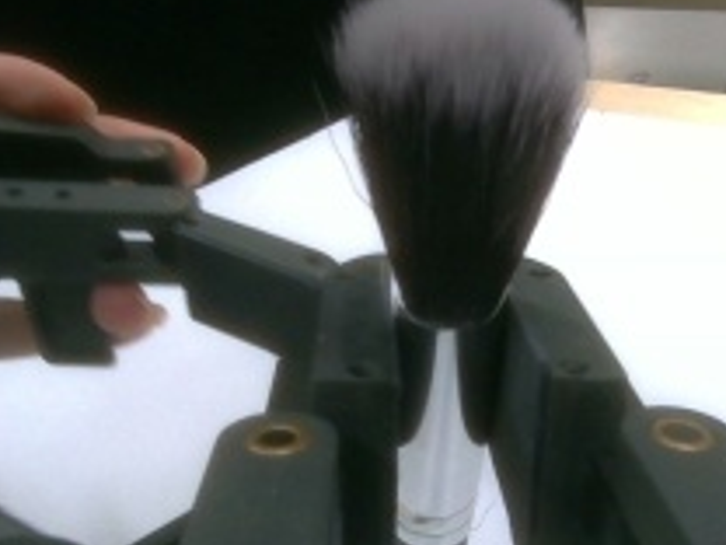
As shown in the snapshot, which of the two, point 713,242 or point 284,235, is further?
point 284,235

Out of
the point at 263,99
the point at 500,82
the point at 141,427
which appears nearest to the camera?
the point at 500,82

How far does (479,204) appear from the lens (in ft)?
0.252

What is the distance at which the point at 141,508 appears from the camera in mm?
287

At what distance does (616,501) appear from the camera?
7.3 cm

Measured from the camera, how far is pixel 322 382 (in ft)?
0.247

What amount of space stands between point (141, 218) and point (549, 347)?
0.096 meters

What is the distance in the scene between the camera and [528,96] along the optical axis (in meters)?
0.072

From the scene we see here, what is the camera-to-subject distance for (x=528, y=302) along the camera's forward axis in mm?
90

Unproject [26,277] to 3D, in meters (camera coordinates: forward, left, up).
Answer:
(0.162, 0.072, -0.001)

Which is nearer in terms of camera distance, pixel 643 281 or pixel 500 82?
pixel 500 82

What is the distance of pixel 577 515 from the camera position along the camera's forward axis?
0.262 feet

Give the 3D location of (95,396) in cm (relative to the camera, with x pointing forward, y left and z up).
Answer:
(35.9, 12.6, -5.8)

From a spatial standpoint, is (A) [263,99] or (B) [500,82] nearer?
(B) [500,82]

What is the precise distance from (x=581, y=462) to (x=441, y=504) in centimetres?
2.9

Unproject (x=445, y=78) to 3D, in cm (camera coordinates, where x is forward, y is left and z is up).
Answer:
(7.1, -0.8, 1.8)

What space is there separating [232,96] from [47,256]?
0.964 metres

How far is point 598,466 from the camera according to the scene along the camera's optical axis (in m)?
0.076

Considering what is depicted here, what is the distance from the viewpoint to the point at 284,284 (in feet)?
0.470

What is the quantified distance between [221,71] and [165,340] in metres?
0.751

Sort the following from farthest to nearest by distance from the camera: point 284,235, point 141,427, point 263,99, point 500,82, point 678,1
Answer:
point 678,1 > point 263,99 > point 284,235 > point 141,427 > point 500,82

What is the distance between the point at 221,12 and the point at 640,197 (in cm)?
80.1

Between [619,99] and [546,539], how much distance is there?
52.4 cm
